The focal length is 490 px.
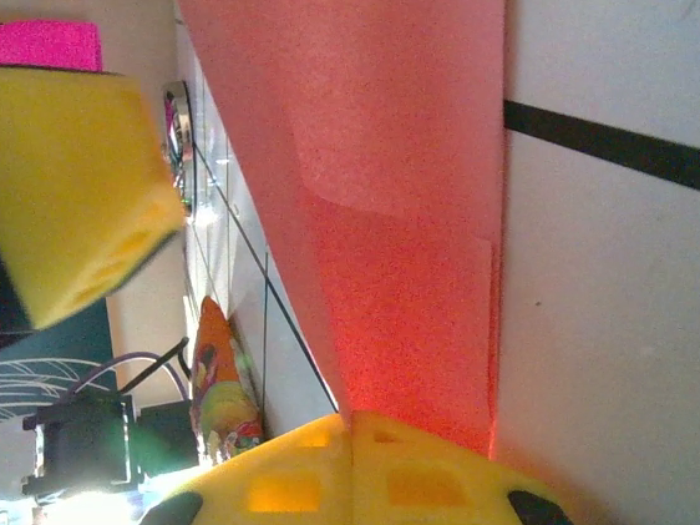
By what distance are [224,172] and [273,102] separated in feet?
0.740

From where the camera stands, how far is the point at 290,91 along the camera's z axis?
9.6 centimetres

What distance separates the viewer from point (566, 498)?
0.233ft

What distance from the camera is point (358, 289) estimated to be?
98 millimetres

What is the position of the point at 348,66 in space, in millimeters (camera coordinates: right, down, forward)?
(0, -36, 90)

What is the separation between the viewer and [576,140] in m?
0.064

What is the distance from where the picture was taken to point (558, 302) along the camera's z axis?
0.069 metres

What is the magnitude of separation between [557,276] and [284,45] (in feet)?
0.215

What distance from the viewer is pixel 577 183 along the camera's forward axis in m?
0.064

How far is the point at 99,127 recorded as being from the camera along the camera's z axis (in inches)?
3.44

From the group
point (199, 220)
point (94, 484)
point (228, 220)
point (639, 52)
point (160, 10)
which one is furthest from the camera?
point (160, 10)

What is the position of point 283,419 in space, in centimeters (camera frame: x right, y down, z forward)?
(-3.1, 7.2, 22.7)

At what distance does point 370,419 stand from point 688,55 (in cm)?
6.7

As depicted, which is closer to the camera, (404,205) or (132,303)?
(404,205)

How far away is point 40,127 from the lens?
8.7 cm

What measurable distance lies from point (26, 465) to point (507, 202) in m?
0.433

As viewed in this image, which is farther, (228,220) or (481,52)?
(228,220)

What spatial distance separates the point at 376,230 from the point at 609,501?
5.5cm

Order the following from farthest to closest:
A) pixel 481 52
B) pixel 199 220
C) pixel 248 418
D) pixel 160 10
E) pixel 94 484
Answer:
pixel 160 10
pixel 199 220
pixel 94 484
pixel 248 418
pixel 481 52

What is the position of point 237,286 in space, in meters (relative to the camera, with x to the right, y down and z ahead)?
(-0.072, 0.015, 0.311)

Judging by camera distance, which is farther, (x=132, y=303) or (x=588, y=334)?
(x=132, y=303)

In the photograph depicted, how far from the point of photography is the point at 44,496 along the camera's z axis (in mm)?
368

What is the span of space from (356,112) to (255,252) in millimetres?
168
